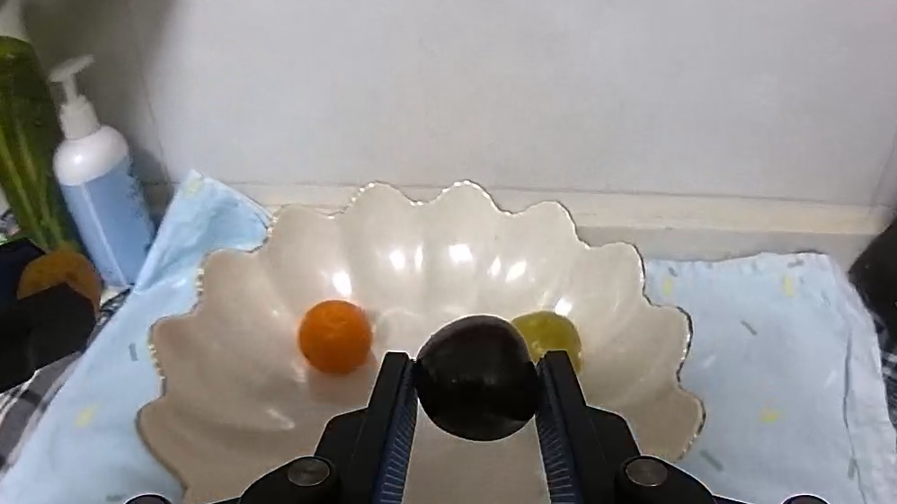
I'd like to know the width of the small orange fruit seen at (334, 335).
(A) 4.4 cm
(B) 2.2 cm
A
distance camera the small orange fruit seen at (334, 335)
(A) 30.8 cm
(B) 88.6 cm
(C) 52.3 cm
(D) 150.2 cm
A
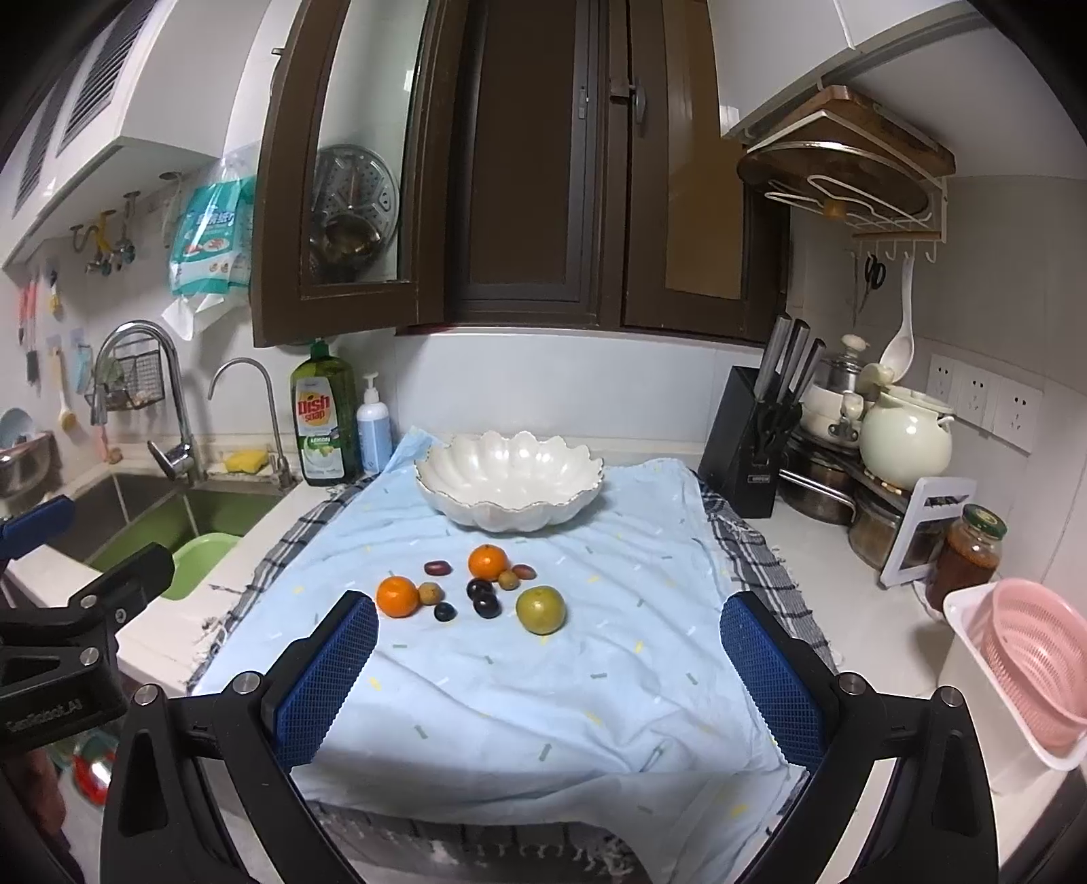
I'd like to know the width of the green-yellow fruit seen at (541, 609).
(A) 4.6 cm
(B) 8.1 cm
A
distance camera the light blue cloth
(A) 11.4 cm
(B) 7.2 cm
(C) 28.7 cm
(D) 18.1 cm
C
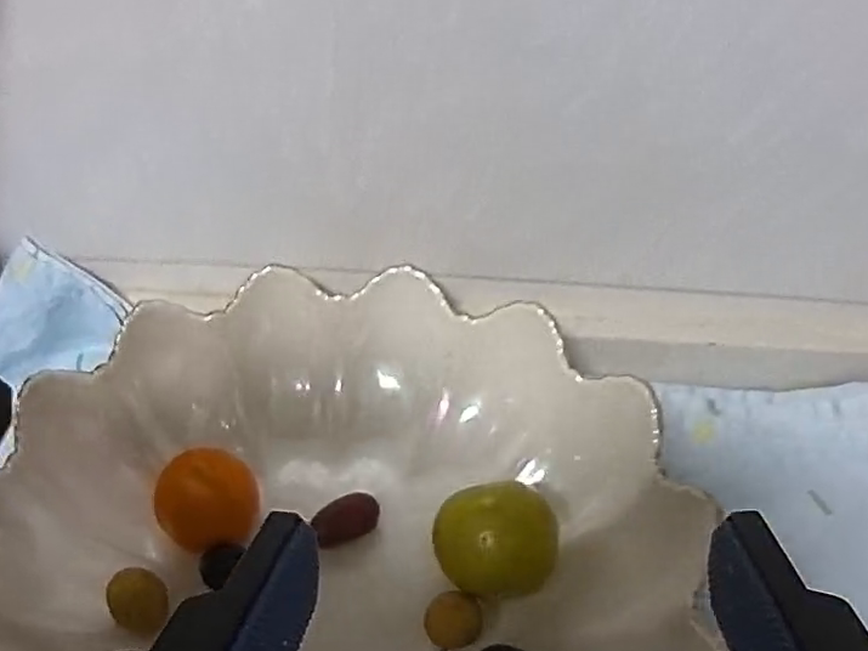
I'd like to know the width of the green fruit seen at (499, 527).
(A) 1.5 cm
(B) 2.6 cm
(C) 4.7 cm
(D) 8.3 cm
C
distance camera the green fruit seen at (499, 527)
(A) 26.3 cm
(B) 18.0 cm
A
